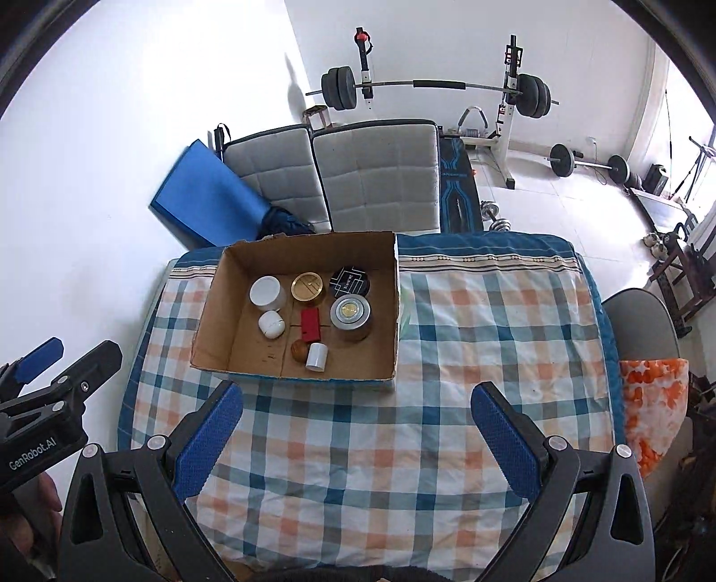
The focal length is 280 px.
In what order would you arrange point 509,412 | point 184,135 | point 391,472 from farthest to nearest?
point 184,135
point 391,472
point 509,412

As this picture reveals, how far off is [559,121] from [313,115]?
6.618 ft

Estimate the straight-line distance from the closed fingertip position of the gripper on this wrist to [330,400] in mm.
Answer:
322

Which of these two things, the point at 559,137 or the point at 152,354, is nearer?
the point at 152,354

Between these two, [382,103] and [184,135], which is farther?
[382,103]

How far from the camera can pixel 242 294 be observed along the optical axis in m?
0.541

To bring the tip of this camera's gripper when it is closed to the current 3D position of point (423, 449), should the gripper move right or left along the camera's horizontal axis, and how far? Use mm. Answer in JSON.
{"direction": "right", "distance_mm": 102}

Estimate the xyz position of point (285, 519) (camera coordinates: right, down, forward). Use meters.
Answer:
(-0.112, 0.343, 0.332)

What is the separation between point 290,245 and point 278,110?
4.269 ft

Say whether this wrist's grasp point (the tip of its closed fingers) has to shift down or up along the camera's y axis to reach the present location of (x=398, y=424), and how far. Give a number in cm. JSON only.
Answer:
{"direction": "down", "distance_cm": 14.6}

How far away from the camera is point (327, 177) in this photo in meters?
0.794

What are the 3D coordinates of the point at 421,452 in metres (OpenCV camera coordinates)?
(0.099, 0.222, 0.363)

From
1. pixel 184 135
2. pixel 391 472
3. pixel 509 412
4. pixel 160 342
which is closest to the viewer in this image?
pixel 509 412

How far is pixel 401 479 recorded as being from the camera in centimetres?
34.7

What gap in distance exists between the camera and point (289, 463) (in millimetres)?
381

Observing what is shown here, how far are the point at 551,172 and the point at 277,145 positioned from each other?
2.094 meters

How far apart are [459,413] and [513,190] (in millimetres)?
1770

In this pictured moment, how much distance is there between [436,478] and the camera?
0.338m

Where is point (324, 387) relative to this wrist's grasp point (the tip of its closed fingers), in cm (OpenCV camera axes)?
(-5.1, 9.9, 30.8)

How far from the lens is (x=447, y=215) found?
53.18 inches

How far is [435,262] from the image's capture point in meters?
0.512

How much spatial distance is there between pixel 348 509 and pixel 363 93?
1.952m

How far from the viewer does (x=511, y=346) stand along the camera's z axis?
0.416 meters

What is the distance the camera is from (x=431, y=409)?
1.292 feet

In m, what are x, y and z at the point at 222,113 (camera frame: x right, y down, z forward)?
(-0.532, -0.766, 0.810)

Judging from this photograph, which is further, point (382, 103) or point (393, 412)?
point (382, 103)

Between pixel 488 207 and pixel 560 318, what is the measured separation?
3.918 ft
